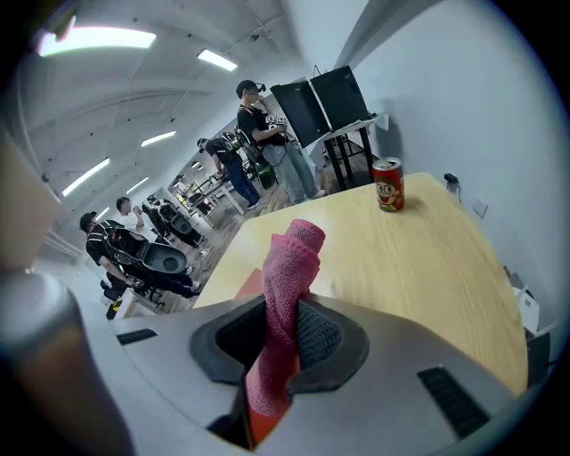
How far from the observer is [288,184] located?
158.6cm

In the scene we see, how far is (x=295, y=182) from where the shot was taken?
5.133 ft

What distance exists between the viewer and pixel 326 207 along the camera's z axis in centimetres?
32.9

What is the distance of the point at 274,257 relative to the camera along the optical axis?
0.096 metres

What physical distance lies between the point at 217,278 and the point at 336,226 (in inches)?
13.26

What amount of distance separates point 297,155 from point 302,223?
1.533 metres

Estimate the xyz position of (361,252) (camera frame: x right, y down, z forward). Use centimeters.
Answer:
(12.4, 4.5, 19.6)

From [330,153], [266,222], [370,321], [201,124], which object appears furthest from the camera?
[201,124]

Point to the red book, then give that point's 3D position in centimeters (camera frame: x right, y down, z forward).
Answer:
(249, 286), at (-5.9, 10.7, 21.6)

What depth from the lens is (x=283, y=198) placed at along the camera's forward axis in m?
2.313

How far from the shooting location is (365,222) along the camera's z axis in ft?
0.764

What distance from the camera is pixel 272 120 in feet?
3.808

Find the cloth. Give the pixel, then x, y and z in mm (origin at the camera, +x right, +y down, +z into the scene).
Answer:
[289, 259], at (4, 25, 92)

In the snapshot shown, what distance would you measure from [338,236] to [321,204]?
13.3cm

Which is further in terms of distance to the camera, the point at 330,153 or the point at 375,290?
the point at 330,153

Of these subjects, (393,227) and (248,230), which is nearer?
(393,227)

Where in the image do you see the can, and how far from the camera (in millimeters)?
(388, 185), 183 millimeters

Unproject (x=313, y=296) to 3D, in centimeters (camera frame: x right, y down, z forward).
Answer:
(2.2, 5.5, 9.5)

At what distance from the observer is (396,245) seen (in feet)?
0.554

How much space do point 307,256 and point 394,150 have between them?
1.741 metres
